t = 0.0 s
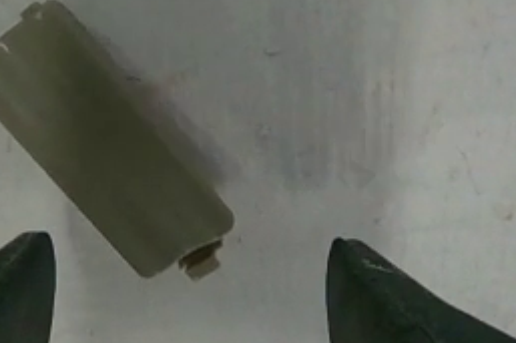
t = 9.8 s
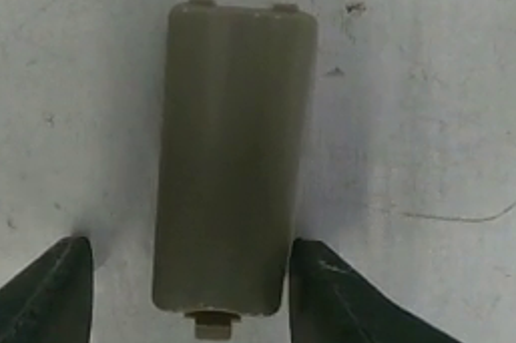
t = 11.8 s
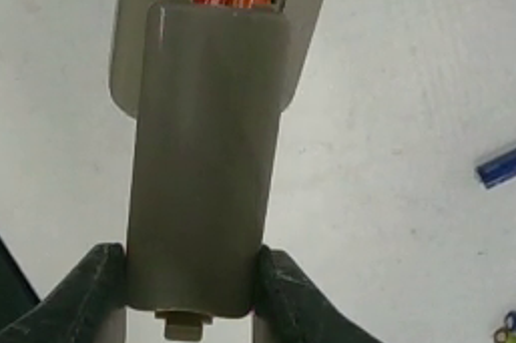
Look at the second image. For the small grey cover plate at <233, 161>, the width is 0.9 inches.
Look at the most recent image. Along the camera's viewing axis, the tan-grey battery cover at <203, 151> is 5.3 inches out.
